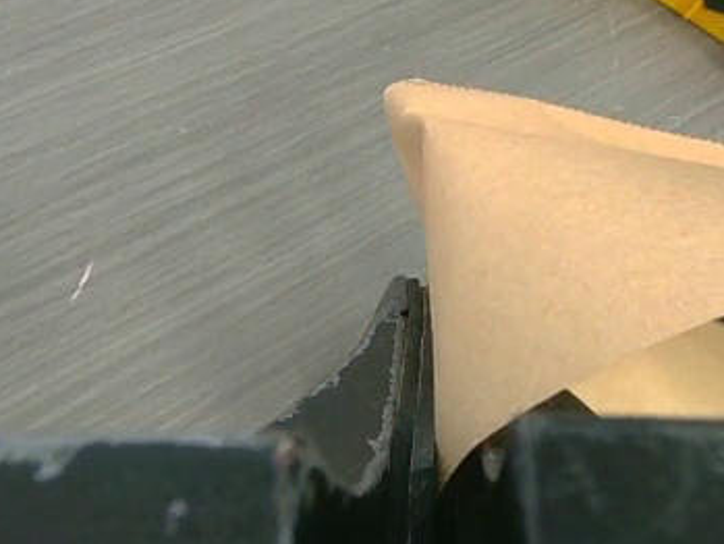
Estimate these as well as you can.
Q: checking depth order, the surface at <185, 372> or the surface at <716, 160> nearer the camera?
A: The closer one is the surface at <716, 160>.
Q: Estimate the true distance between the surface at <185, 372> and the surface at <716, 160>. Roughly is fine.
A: My estimate is 40 centimeters.
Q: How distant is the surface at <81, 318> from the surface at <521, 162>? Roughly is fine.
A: I get 41 centimeters.
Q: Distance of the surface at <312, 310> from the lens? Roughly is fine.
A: Somewhere near 51 centimeters.
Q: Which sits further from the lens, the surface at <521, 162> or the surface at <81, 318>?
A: That would be the surface at <81, 318>.
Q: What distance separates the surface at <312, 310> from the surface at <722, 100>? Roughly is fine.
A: Straight line: 37 centimeters.
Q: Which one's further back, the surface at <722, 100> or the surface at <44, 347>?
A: Looks like the surface at <722, 100>.
